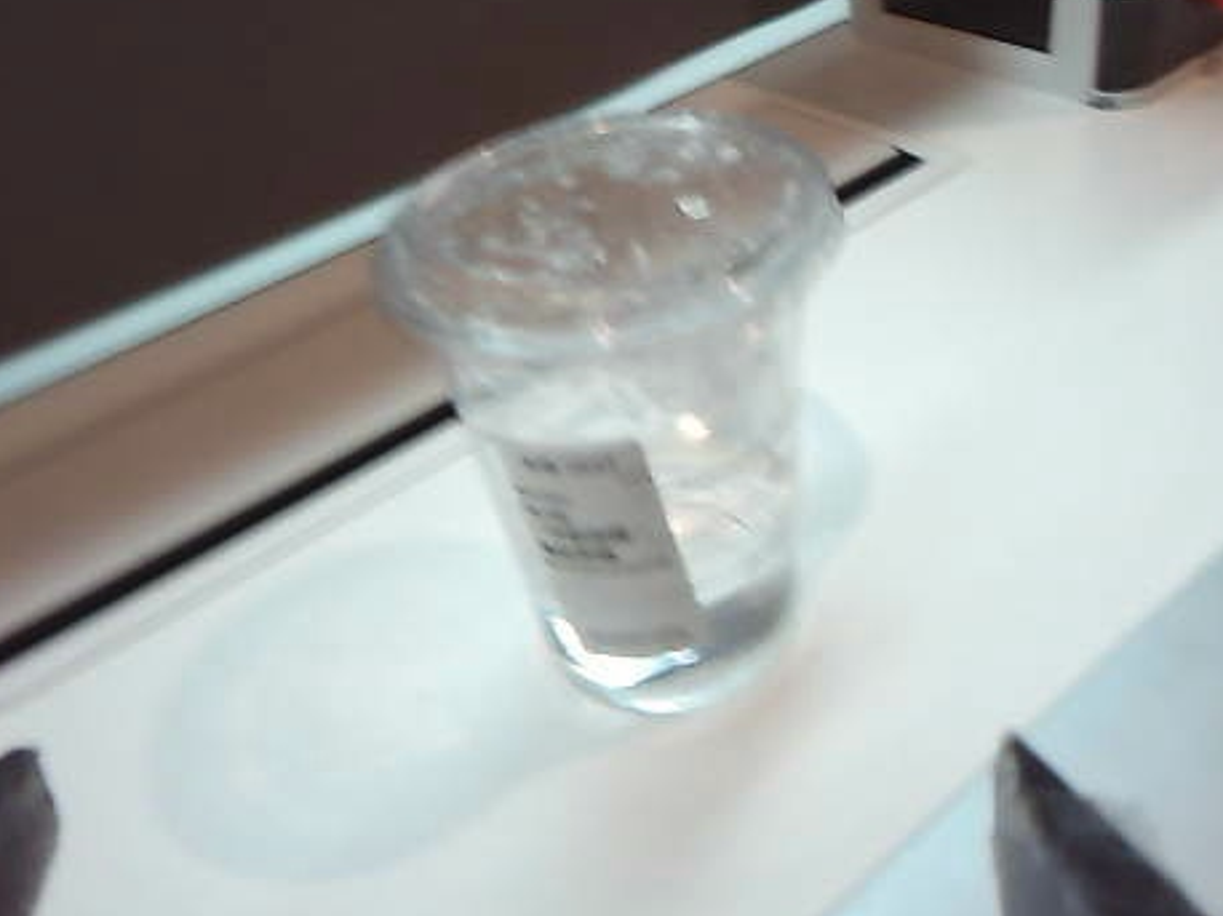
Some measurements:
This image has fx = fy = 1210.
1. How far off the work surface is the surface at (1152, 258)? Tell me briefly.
It's 0.0 centimeters up.
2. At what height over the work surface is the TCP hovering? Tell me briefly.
The drop is 15.5 centimeters.
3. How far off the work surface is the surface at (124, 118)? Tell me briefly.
It's 8.5 centimeters up.
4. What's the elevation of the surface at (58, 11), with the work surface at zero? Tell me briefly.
It's 12.7 centimeters up.
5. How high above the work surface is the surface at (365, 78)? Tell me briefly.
Its height is 6.7 centimeters.
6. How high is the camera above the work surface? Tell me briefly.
It's 23.7 centimeters up.
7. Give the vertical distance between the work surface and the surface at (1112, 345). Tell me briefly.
It's 0.0 centimeters up.
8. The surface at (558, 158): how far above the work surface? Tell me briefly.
Its height is 12.2 centimeters.
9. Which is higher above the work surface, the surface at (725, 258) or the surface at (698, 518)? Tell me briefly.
The surface at (725, 258) is higher.
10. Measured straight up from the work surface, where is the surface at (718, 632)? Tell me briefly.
Its height is 2.2 centimeters.
